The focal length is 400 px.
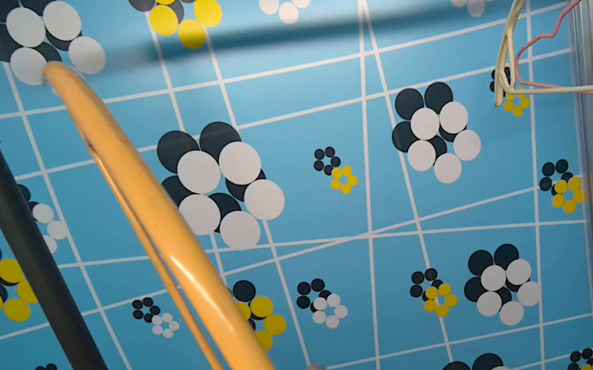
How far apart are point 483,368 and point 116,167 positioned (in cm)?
64.6

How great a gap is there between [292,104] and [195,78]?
0.128 meters

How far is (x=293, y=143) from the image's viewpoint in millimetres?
596

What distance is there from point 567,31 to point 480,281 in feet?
1.213

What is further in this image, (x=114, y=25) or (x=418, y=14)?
(x=114, y=25)

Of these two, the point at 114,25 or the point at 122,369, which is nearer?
the point at 114,25

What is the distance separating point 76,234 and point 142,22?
0.933ft

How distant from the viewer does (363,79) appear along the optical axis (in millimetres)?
570

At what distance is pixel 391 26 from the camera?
55.5 cm

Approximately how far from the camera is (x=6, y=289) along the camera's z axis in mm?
684

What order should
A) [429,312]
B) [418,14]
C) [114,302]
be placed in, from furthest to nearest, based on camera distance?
1. [114,302]
2. [429,312]
3. [418,14]

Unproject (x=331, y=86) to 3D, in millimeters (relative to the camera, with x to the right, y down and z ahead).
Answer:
(54, -127, 578)

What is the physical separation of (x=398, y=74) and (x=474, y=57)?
4.38 inches

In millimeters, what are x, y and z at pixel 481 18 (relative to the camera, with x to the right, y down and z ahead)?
(256, -218, 532)

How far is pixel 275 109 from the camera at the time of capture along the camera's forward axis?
594 millimetres

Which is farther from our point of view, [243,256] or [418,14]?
[243,256]

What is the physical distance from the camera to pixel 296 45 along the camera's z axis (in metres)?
0.578

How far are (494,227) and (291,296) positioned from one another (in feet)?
1.099

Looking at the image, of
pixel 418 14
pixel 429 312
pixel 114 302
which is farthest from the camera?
pixel 114 302

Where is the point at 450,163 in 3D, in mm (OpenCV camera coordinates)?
(229, -32, 563)

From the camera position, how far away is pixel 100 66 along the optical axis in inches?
24.40

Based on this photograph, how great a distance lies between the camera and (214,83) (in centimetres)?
60.1

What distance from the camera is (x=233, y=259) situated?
0.632m
